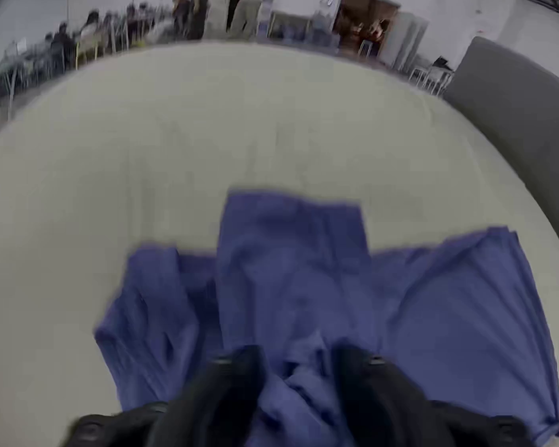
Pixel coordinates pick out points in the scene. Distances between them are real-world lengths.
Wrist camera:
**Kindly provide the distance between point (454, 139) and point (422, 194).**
about 43.6 centimeters

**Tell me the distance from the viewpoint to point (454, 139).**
about 51.0 centimeters

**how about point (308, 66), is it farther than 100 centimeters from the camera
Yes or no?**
no

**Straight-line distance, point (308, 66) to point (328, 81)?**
about 17.0 centimeters

